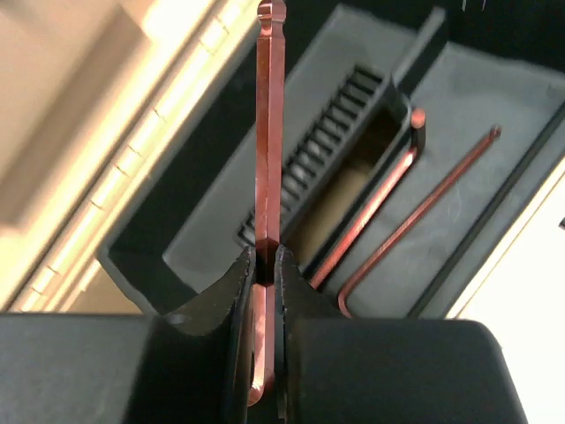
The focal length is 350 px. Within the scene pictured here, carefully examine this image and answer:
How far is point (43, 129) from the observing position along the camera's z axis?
0.741ft

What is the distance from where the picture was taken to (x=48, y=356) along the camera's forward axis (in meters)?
0.031

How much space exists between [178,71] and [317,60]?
0.342 feet

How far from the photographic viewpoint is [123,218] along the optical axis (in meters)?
0.246

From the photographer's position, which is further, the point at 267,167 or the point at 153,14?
the point at 153,14

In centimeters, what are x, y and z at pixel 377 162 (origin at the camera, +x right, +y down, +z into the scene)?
(5.9, -3.4, 21.5)

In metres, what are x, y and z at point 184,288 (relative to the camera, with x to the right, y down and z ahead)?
(-0.073, 0.053, 0.259)

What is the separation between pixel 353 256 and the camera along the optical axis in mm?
216

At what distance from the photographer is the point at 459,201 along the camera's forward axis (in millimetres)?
199

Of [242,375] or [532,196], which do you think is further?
[532,196]

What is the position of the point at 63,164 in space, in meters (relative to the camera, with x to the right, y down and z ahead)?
(-0.159, -0.038, 0.248)

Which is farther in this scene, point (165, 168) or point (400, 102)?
point (165, 168)

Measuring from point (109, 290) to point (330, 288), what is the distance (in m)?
0.180

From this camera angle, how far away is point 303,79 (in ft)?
0.874

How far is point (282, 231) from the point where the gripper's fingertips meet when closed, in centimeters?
4.2

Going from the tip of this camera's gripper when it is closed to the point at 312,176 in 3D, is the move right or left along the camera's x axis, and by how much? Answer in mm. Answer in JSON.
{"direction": "right", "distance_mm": 22}

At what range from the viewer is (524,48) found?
0.638 ft

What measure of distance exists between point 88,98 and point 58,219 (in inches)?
3.49

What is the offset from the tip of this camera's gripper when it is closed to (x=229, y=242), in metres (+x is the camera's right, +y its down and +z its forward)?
(-0.033, 0.002, 0.108)

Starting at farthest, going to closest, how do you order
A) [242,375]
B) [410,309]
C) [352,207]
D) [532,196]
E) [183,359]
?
[352,207]
[410,309]
[532,196]
[242,375]
[183,359]

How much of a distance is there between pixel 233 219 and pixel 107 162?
9.9 cm

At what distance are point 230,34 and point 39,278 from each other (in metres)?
0.225

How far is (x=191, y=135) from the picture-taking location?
0.243 metres

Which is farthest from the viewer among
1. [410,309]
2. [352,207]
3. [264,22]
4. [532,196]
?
[352,207]

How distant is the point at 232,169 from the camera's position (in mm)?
274

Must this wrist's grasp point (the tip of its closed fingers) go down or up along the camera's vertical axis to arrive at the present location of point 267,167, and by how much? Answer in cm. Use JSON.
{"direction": "up", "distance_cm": 3.5}

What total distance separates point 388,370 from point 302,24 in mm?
276
